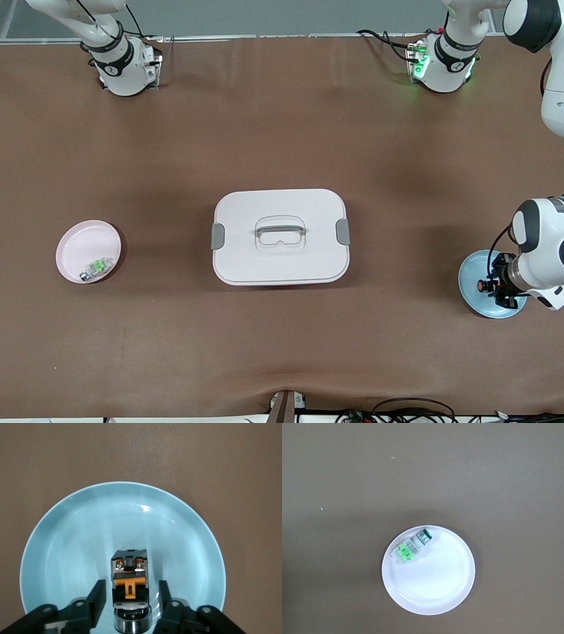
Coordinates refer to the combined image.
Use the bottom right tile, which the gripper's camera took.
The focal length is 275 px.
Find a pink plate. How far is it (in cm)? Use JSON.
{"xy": [429, 570], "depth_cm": 56.2}
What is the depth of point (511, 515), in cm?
54.7
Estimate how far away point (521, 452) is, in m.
0.52
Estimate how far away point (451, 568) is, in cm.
56.2
